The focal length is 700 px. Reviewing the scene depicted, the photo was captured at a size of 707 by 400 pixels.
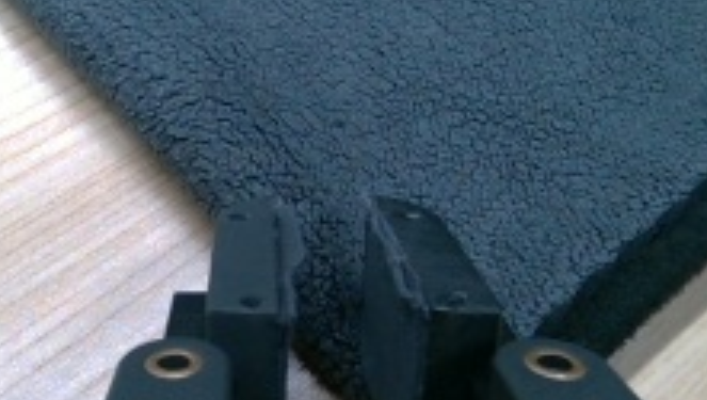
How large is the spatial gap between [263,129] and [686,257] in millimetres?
76

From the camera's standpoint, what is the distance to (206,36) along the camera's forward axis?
0.132 meters

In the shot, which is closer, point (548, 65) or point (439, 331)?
point (439, 331)

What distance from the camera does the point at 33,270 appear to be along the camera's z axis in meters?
0.112

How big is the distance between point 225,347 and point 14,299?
0.189ft

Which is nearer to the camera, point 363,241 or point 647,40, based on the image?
point 363,241

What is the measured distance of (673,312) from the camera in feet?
0.419

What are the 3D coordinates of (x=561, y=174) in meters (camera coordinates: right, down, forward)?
(0.034, -0.004, 0.122)

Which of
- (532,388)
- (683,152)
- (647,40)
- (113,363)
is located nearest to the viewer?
(532,388)

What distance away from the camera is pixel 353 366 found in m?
0.098

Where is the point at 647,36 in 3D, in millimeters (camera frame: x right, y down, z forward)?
(60, -33, 155)

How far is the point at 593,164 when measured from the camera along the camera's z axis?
0.124 m

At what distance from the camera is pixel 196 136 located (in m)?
0.115

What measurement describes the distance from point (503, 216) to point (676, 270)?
0.110ft

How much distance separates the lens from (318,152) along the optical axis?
4.58 inches

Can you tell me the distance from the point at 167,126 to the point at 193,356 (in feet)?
0.208

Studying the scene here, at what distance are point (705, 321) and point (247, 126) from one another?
8.7cm

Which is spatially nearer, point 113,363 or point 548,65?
point 113,363

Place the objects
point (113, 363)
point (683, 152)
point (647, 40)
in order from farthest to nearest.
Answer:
point (647, 40), point (683, 152), point (113, 363)

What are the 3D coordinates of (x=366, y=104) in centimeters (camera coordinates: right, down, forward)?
(0.2, -1.7, 12.7)

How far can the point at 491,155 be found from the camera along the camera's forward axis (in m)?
0.123

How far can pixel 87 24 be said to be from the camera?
0.138 meters

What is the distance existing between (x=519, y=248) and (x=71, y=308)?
0.072 metres
